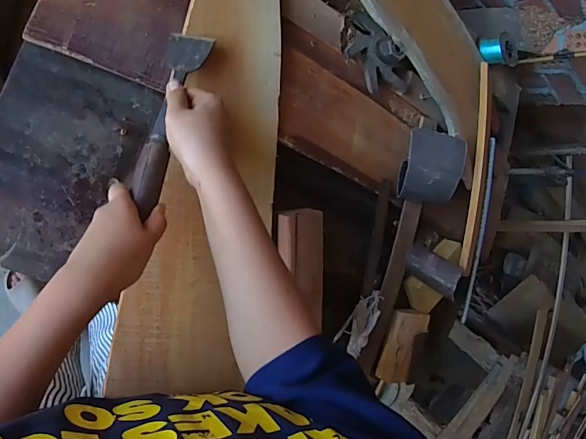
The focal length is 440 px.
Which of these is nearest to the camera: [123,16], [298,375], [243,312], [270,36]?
[298,375]

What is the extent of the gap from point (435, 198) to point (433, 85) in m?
0.18

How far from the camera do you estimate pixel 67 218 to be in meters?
0.47

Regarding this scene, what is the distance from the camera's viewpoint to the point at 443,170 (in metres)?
0.66

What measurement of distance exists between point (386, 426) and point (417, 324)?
45.6 centimetres

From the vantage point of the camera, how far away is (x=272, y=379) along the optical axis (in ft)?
1.21

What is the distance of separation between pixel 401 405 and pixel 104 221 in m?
1.77

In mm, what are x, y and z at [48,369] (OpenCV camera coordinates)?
(-191, 122, 295)

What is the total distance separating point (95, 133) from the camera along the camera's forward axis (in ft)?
1.54

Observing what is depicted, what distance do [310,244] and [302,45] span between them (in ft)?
0.89

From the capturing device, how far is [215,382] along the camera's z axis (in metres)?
0.60

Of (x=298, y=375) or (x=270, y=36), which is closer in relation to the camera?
(x=298, y=375)

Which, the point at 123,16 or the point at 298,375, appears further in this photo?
the point at 123,16

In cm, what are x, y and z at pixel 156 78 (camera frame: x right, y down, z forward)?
(-15.4, -17.0, 48.0)

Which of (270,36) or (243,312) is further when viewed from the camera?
(270,36)

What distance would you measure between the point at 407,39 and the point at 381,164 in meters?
0.20

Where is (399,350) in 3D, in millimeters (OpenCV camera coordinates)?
(198, 222, 733)

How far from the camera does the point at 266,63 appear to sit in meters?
0.53

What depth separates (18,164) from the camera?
0.42m

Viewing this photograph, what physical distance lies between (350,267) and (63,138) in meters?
0.47

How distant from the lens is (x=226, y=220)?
39.8 cm

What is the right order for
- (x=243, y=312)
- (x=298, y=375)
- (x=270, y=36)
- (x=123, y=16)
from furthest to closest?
(x=270, y=36) > (x=123, y=16) > (x=243, y=312) > (x=298, y=375)

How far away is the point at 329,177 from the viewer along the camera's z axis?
2.254 feet
